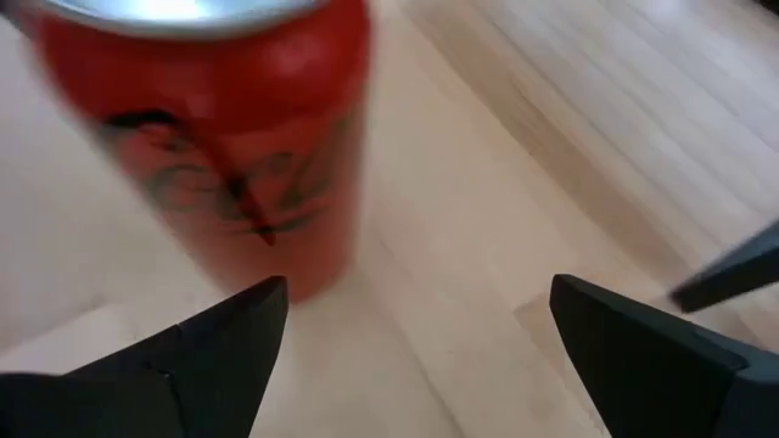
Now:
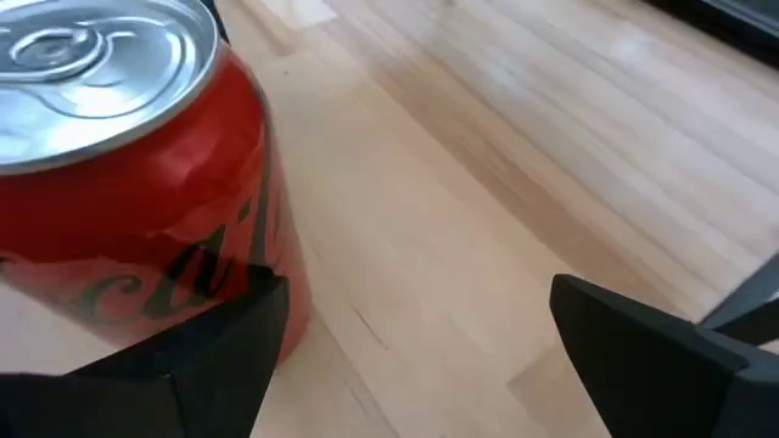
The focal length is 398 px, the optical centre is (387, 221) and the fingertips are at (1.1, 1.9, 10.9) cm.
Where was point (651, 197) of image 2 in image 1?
[671, 155]
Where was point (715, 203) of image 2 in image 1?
[732, 166]
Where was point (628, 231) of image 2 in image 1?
[645, 185]
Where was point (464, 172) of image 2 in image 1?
[490, 115]
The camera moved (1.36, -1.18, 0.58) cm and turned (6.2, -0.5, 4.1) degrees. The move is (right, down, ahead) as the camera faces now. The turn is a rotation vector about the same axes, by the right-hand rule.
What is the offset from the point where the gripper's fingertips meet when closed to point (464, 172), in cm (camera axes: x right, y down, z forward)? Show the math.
Same point in image 1: (490, 115)
Lens distortion: small
With the camera's turn undone = (490, 115) rotated by (-6.2, 0.5, -4.1) degrees = (485, 153)
Disparity in x = 485 - 464 = 21 px
Pixels from centre = 485 - 387 = 98 px
Depth = (focal length × move right - pixels from centre × move ahead) / disparity = (398 × 1.36 - 98 × 0.58) / 21 = (541.28 - 56.84) / 21 = 484.44 / 21 = 23.1 cm
Right of the camera = (x - centre x) × depth / focal length = (464 - 387) × 23.1 / 398 = 4.5 cm
Down from the camera = (y - centre y) × depth / focal length = (172 - 221) × 23.1 / 398 = -2.8 cm
From the fingertips = (right, down, depth) - fingertips = (4.5, -2.8, 23.1) - (1.1, 1.9, 10.9) = (3.4, -4.7, 12.2) cm
Between the fingers? no
